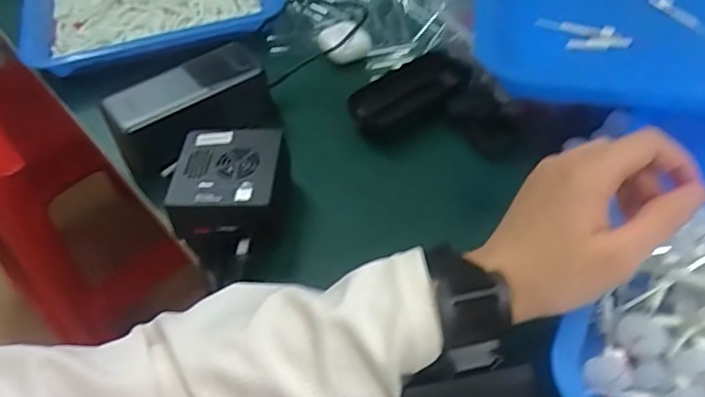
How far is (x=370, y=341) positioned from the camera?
0.28 metres

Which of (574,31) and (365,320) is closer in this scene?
(365,320)

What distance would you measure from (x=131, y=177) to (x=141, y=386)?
21.3cm

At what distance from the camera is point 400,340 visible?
0.28 m

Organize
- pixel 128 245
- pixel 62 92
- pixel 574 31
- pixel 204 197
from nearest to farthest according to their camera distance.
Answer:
pixel 204 197 < pixel 574 31 < pixel 62 92 < pixel 128 245

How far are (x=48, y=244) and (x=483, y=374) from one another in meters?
0.89

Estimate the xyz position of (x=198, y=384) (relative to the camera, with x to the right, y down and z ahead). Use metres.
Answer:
(-0.077, 0.093, 0.283)

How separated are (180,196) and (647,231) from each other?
27.3 cm

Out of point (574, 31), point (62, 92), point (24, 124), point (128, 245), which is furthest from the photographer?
point (128, 245)

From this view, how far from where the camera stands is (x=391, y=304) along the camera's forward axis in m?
0.28

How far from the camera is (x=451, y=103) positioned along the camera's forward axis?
1.567 ft

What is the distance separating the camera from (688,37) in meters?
0.43

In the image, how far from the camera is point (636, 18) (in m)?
0.46

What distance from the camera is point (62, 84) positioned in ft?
1.79

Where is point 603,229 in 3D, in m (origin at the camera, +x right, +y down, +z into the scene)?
(0.119, 0.015, 0.266)

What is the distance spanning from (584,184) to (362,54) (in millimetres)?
324

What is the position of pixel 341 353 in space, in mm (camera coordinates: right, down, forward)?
(-6, 77, 280)

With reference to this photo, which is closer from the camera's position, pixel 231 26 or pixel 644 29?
pixel 644 29

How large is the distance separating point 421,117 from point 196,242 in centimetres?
21.5

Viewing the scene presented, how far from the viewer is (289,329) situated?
0.945ft

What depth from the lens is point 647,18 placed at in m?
0.46

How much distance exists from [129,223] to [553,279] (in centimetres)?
123.7

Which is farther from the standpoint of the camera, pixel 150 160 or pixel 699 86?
pixel 150 160
